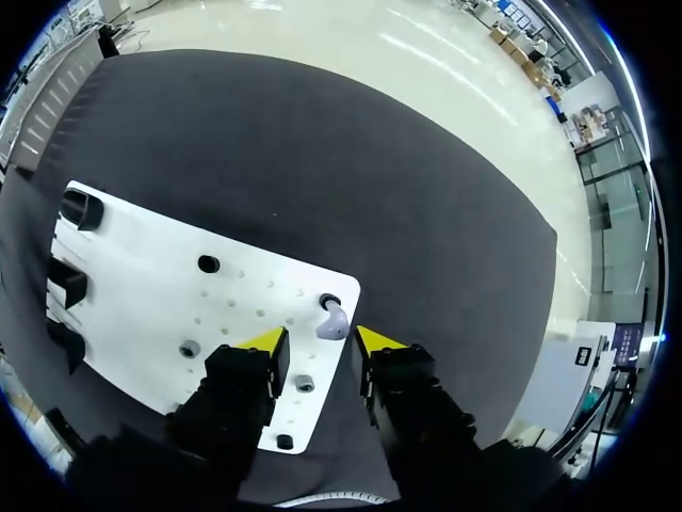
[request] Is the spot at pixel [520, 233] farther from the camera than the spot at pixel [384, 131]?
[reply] Yes
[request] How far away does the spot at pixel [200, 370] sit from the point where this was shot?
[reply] 12.3cm
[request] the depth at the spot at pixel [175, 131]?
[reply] 13.7cm
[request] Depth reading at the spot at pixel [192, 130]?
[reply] 14.1cm
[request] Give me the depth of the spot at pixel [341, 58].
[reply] 18.5cm
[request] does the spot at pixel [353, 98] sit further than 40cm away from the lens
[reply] No
